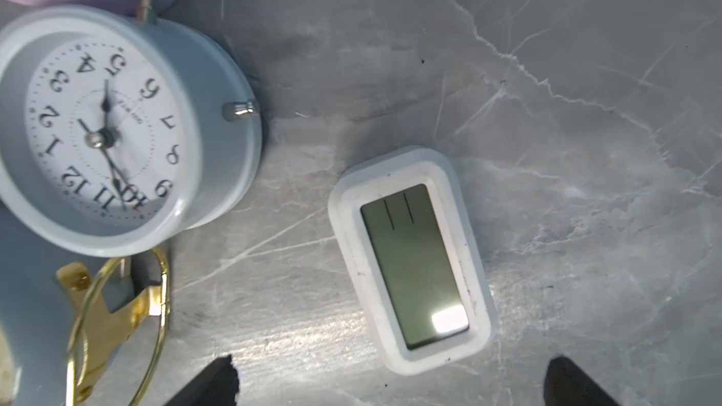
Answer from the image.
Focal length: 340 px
required jaw opening for the small white digital clock at (412, 261): 0.053 meters.
Distance (the pale blue round clock at (118, 130), the small white digital clock at (412, 261)): 0.121 meters.
more remote of the pale blue round clock at (118, 130) and the grey table at (655, 93): The grey table.
